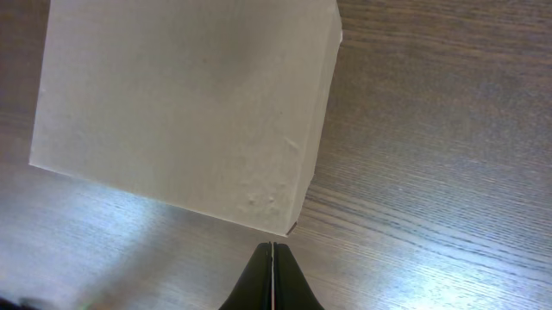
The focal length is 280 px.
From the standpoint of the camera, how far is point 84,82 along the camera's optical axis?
0.19m

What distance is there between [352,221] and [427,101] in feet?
0.43

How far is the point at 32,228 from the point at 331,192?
44.3 centimetres

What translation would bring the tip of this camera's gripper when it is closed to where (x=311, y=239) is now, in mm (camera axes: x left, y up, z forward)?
(-41, -56, 201)

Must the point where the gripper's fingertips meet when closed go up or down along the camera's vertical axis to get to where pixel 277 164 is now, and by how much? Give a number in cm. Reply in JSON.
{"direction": "up", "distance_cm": 2.9}

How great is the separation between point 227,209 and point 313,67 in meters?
0.10

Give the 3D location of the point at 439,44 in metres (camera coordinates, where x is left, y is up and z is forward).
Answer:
(-0.136, 0.090, 0.228)

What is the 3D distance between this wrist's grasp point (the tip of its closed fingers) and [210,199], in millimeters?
94

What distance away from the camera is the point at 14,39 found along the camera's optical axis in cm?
34.3

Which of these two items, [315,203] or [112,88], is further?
[315,203]

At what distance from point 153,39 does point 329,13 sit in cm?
10.7

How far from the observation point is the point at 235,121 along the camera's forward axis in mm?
167

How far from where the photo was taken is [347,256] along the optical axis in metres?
0.29

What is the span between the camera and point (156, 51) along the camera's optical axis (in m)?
0.17

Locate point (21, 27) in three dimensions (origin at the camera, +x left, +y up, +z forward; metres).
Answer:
(0.305, 0.153, 0.336)

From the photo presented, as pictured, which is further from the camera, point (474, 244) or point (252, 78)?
point (474, 244)

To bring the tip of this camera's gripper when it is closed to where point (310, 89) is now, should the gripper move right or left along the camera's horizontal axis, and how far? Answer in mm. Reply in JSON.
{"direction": "right", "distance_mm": 21}

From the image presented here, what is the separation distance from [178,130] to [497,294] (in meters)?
0.32

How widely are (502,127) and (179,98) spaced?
254mm

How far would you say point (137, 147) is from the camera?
188mm

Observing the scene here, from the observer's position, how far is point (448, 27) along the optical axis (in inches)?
8.81

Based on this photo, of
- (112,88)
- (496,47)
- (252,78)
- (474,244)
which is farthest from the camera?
(474,244)

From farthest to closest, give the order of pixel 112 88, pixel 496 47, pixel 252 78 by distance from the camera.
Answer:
pixel 496 47
pixel 112 88
pixel 252 78

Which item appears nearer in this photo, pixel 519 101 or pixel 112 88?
pixel 112 88

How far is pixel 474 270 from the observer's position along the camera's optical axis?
0.26m

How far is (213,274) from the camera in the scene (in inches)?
13.42

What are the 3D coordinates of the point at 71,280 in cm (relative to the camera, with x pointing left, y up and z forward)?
(30.3, -18.9, 41.5)
